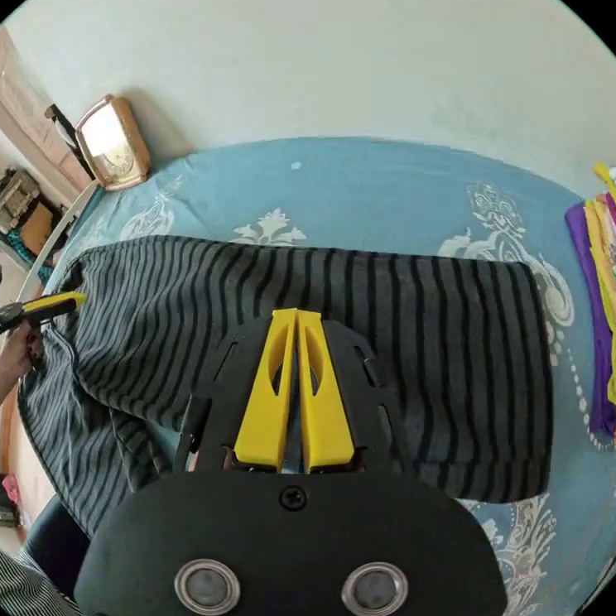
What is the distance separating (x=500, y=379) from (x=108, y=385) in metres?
0.577

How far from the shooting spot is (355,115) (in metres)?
0.437

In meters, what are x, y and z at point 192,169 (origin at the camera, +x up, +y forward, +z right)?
(0.429, 0.587, -0.346)

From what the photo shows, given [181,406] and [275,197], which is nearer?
[181,406]

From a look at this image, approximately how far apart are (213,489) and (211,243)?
37.9cm

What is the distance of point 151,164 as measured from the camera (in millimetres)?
681

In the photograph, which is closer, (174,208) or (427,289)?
(427,289)

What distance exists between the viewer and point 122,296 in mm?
399

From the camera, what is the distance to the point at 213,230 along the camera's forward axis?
42.6 cm

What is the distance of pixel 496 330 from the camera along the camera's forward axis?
0.762ft

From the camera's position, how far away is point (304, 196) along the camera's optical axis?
410mm

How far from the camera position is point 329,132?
49.5cm

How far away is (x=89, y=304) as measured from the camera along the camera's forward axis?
0.425 meters

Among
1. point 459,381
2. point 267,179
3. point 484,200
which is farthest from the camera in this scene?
point 267,179

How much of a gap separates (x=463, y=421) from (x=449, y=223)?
0.293 m

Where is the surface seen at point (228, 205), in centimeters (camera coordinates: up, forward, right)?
(21.9, 45.1, -16.8)

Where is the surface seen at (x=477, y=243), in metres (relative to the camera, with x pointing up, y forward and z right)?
(0.104, 0.303, 0.266)

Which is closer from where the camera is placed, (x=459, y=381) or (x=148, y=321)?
(x=459, y=381)

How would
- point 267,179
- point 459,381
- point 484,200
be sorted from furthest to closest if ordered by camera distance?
point 267,179
point 484,200
point 459,381

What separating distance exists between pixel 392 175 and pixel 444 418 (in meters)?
0.414

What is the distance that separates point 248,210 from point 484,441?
514mm

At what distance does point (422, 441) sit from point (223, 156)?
77.4 centimetres

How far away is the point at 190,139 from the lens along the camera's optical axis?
1.974 ft
